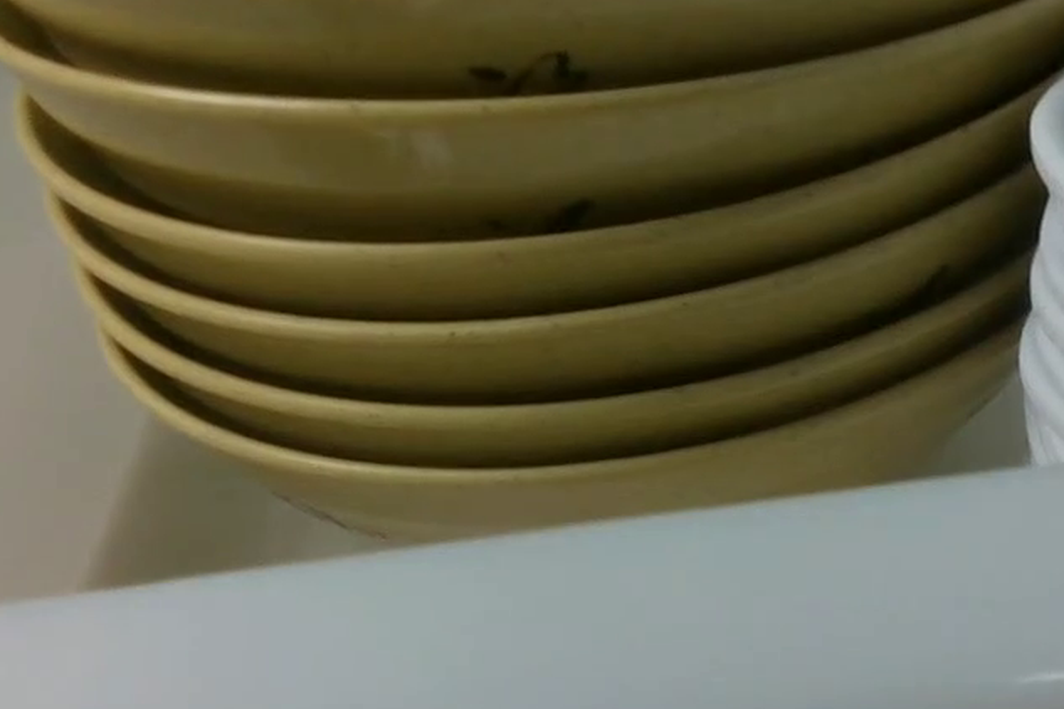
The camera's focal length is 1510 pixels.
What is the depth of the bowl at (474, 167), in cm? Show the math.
Actual size: about 14.8 cm
Opposite edges: (48, 111), (1023, 89)
Size in pixels = sqrt((1023 - 48)^2 + (111 - 89)^2) = 975 px
Depth = focal length * actual size / size in pixels = 1510 * 14.8 / 975 = 22.9 cm
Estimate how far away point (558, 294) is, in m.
0.227
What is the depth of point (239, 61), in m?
0.211
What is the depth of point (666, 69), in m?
0.208
